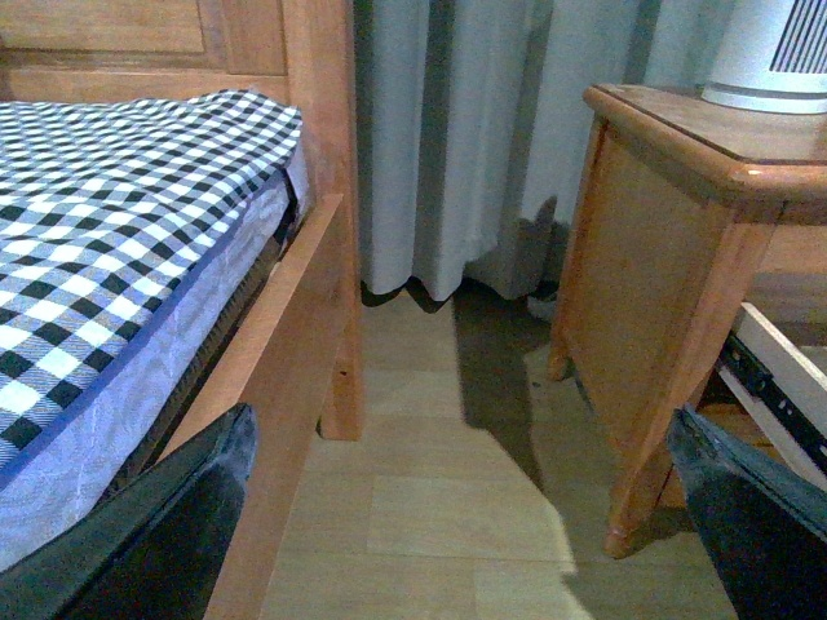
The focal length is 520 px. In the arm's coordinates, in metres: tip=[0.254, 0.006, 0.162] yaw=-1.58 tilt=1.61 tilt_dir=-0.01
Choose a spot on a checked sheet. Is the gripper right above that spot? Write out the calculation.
Checked sheet: at (105, 258)
Going straight down, the gripper lands: below the image
Offset right in the image ≈ -0.149 m
Offset up in the image ≈ 0.141 m
Image right, in the arm's axes = (cos(yaw), sin(yaw)) = (cos(-1.58), sin(-1.58)) = (-0.009, -1.000)
Image up, in the arm's axes = (-sin(yaw), cos(yaw)) = (1.000, -0.009)
Move = offset right × image right + offset up × image up = -0.149 × (-0.009, -1.000) + 0.141 × (1.000, -0.009) = (0.142, 0.148) m
Target = tip + move = (0.254, 0.006) + (0.142, 0.148) = (0.396, 0.154) m
Length of the move = √(0.142² + 0.148²) = 0.205 m
Lined up (within 0.02 m)? 0.205 ≥ 0.02, so no
